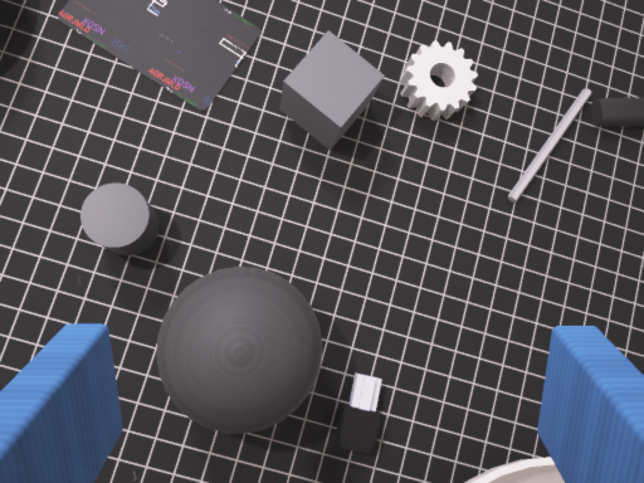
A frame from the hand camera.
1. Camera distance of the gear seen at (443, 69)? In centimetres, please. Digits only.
28.4
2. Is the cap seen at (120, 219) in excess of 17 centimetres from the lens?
yes
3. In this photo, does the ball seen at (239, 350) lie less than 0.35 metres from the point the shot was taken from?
yes
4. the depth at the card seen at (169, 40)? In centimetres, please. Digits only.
27.5
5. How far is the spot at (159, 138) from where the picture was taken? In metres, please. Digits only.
0.267
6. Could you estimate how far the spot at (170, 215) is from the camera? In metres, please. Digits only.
0.263
